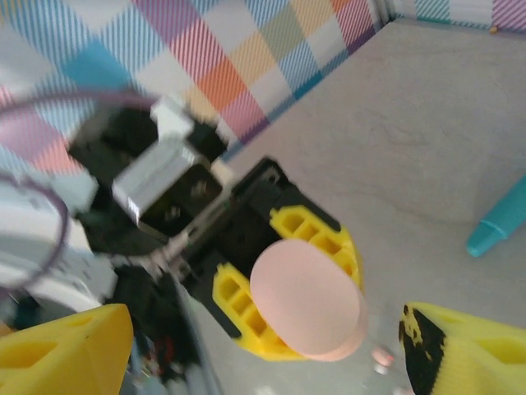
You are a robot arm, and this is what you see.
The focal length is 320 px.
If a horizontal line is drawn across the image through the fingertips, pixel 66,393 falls below it.
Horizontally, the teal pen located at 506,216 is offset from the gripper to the right.
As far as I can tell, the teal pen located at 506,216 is 35.8 cm from the camera.
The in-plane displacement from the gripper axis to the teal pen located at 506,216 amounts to 27.4 cm right and 10.3 cm down.
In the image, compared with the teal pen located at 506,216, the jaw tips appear lower.
